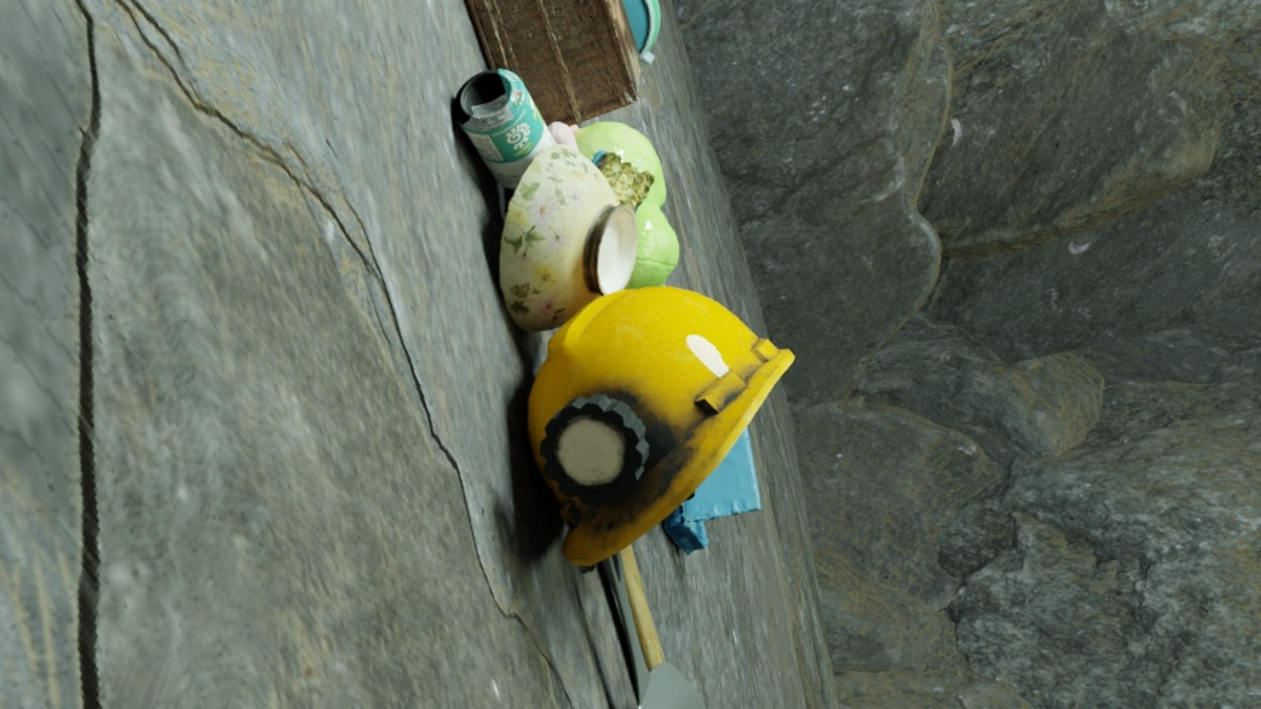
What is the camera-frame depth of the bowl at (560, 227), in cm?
99.0
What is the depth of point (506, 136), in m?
0.953
